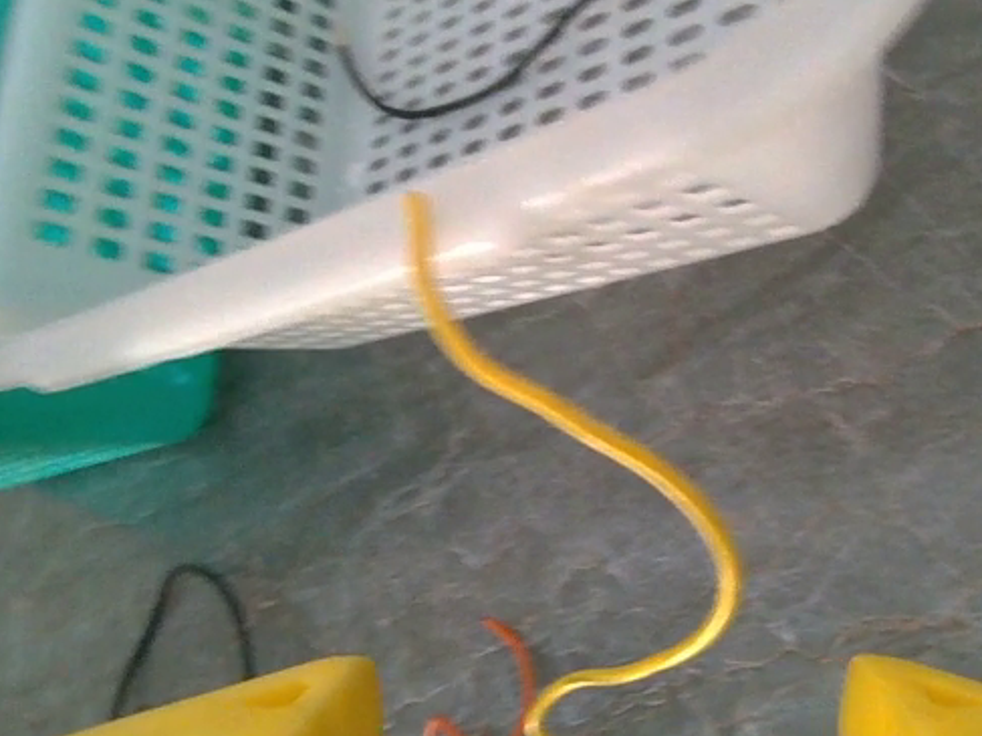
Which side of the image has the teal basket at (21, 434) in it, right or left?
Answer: Left
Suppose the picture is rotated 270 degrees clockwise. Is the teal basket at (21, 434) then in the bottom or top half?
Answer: Bottom
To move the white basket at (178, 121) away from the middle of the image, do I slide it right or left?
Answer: Left
